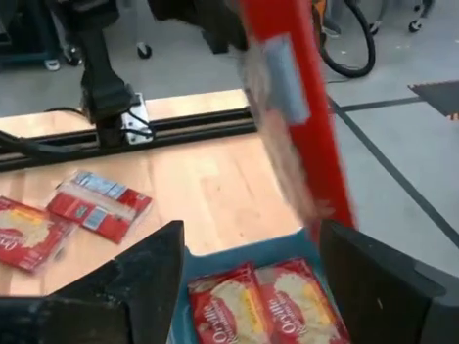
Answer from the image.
The distance separating the bag at 291,107 from the fingertips is 5 centimeters.
